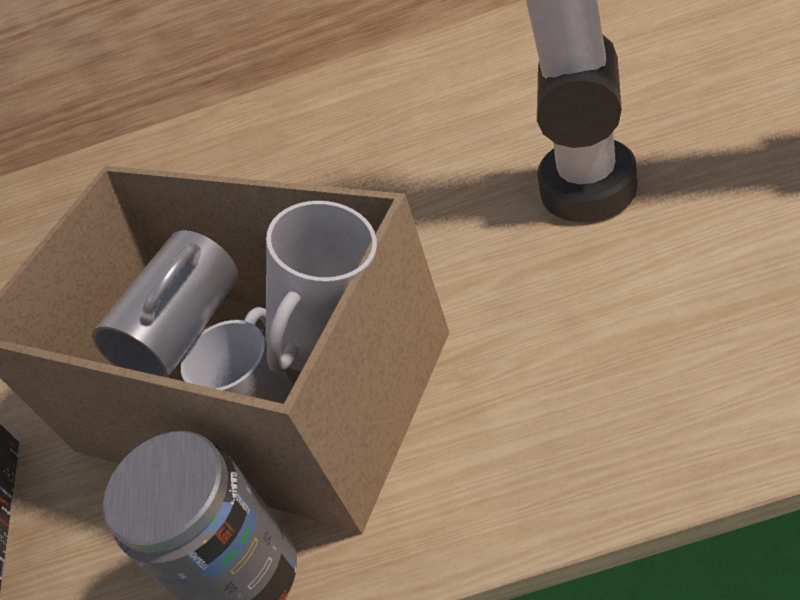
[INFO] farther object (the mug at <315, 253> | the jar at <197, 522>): the mug
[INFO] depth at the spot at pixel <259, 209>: 27.8 in
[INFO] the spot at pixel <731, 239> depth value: 29.3 in
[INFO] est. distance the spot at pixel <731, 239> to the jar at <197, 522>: 20.2 in
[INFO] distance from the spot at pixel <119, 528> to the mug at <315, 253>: 9.9 in
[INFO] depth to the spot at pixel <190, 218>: 29.8 in
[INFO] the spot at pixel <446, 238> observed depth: 32.8 in
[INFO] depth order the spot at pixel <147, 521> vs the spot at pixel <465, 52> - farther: the spot at pixel <465, 52>
